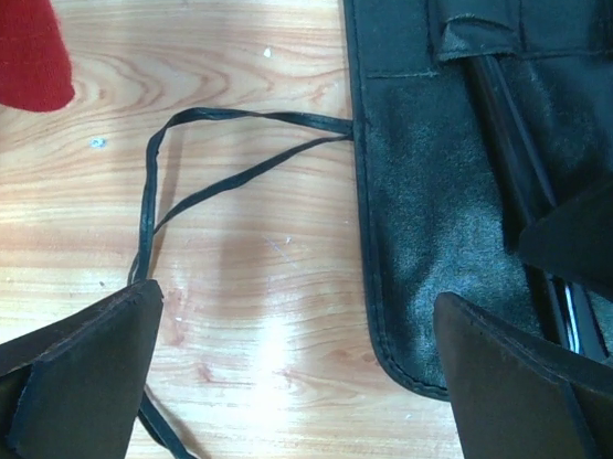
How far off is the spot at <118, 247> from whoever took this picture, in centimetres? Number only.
20.9

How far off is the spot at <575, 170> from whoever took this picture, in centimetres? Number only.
18.5

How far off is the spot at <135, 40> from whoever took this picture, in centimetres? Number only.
20.6

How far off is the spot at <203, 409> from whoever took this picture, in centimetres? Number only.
20.7

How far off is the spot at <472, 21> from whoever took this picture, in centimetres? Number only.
18.2

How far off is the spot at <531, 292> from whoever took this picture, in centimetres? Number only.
18.8

